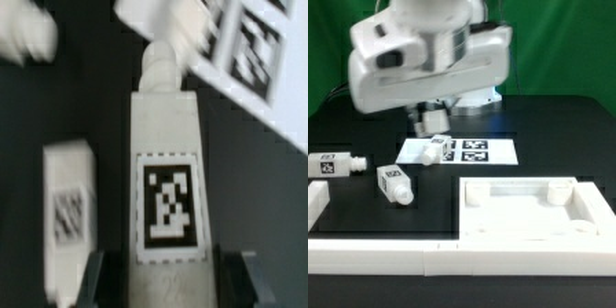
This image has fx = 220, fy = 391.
**Question:** How far is the spot at pixel [1, 87] from where the picture was taken (centimeters)? Reply in plain English.
**Answer:** It's roughly 19.0cm from the lens.

**Question:** please estimate depth for the spot at pixel [293, 281]
(Unit: centimeters) Reply in plain English.
**Answer:** Roughly 19.9cm from the viewpoint.

**Question:** From this vantage point, how far off is the spot at pixel [224, 79] (centimeters)? Reply in plain English.
**Answer:** Maybe 21.4cm.

**Question:** Need depth of the spot at pixel [105, 92] from the camera. (Unit: centimeters) Reply in plain English.
**Answer:** I'd estimate 20.0cm.

**Question:** Is the spot at pixel [7, 183] more in the foreground than the spot at pixel [264, 41]?
**Answer:** yep

